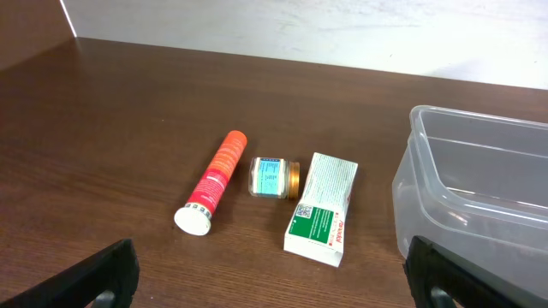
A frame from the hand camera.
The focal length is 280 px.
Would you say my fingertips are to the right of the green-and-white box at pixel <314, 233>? no
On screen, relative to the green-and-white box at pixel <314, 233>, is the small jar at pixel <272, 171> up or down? up
